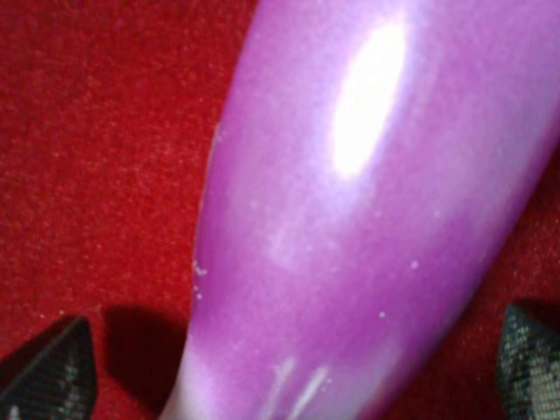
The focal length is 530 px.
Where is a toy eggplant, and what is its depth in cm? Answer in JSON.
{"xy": [386, 137], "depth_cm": 6.8}
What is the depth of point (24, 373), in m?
0.086
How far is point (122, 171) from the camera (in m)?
0.121
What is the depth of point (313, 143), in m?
0.071
